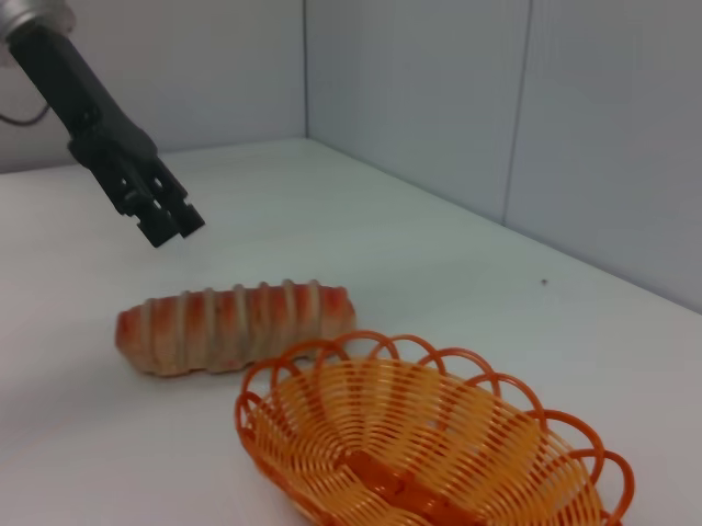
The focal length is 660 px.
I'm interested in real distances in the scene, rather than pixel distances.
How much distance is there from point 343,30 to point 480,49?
258 millimetres

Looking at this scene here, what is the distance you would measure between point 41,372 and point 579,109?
43.0cm

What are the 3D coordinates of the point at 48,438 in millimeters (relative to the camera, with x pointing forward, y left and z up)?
(349, 161, -91)

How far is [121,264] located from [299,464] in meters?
0.321

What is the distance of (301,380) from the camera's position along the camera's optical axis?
337 mm

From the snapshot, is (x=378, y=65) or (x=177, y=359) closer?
(x=177, y=359)

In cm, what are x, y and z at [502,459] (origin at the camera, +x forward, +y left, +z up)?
(29.3, -6.3, -8.6)

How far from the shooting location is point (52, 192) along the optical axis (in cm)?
73.5

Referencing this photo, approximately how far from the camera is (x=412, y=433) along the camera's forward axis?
319 millimetres

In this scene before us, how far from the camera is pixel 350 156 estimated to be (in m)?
0.875

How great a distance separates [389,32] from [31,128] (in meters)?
0.446

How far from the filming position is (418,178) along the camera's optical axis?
2.456 ft

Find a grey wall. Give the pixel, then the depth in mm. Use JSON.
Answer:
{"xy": [440, 88], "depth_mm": 676}

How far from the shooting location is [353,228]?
2.081 ft

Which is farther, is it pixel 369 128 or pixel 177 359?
pixel 369 128

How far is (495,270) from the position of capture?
545 millimetres

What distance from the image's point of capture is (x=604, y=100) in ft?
1.657

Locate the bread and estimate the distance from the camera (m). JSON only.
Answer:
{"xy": [229, 323], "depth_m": 0.397}
